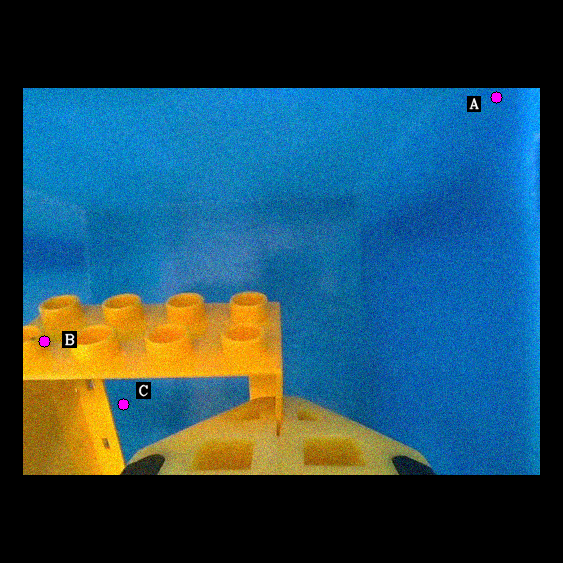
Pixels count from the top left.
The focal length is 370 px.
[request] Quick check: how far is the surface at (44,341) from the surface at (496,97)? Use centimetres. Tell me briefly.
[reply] My estimate is 10.3 centimetres.
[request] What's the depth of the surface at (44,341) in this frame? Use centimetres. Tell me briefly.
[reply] Estimated at 7.9 centimetres.
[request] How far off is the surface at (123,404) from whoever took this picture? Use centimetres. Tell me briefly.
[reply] Depth: 15.8 centimetres.
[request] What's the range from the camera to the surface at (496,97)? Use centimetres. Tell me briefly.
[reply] Maybe 6.5 centimetres.
